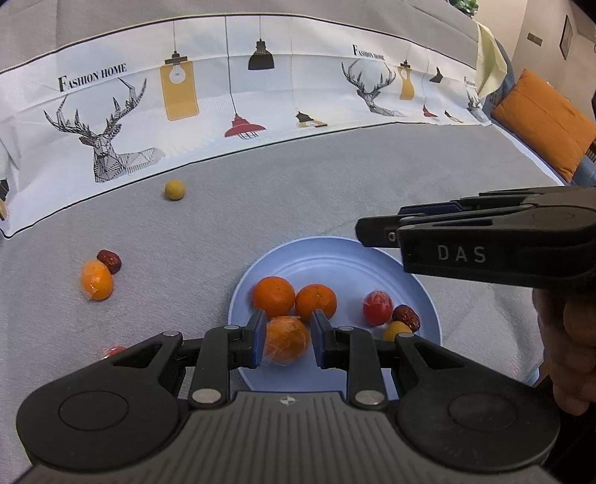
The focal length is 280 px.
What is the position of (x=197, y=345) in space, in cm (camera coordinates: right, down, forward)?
(-3.4, 3.6, 9.3)

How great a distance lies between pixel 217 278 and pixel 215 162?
210 millimetres

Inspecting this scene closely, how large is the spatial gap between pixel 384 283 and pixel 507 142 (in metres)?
0.99

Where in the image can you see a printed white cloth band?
[261, 93]

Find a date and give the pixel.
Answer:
(109, 260)

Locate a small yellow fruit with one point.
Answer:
(396, 330)

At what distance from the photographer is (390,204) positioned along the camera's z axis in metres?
0.38

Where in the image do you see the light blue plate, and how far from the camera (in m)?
(335, 247), 0.292 m

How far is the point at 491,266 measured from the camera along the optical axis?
75mm

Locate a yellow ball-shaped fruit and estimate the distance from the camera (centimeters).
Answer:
(174, 189), 32.6 centimeters

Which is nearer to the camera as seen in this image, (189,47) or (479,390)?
(479,390)

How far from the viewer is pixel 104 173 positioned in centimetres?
35.4

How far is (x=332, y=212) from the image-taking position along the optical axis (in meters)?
0.36

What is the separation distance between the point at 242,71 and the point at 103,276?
437mm

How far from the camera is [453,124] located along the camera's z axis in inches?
27.86

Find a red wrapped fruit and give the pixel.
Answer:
(114,350)

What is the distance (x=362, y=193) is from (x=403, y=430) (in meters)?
0.37

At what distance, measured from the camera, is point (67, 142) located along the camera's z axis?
326 millimetres

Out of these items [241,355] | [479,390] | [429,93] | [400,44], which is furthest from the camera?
[429,93]

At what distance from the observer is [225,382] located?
0.07m

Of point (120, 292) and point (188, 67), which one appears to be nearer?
point (120, 292)

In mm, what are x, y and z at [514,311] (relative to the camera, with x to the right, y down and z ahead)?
(300, 84, 274)

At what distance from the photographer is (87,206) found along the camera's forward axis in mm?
308
